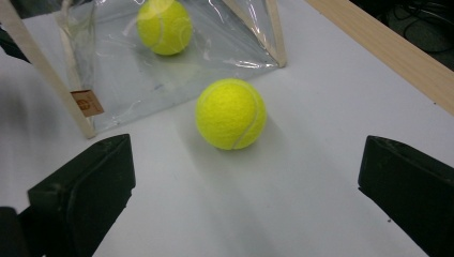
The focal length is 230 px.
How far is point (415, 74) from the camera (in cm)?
31.8
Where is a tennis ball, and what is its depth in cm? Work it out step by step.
Position in the image: (230, 111)
Edges: (231, 78), (231, 149)
Span in the image = 149 - 78 = 71 px
Real span ≈ 6.3 cm
Depth = focal length * real span / span in the image = 230 * 6.3 / 71 = 20.4 cm
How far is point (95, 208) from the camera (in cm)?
6.3
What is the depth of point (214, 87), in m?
0.206
